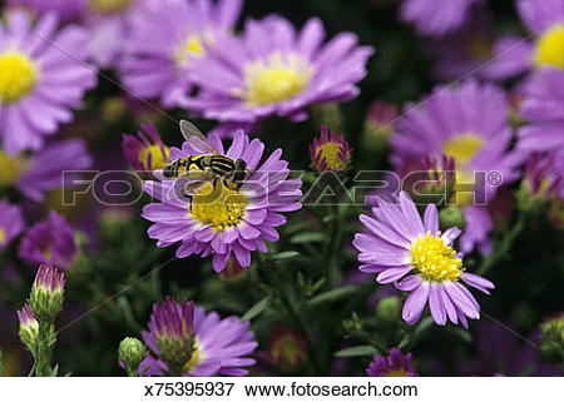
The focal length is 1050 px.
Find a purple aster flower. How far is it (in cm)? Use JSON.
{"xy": [277, 72], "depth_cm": 18.6}
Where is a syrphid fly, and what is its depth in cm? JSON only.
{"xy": [206, 163], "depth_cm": 14.2}
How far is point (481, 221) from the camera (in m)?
0.168
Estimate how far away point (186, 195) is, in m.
0.143
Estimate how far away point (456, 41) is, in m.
0.221
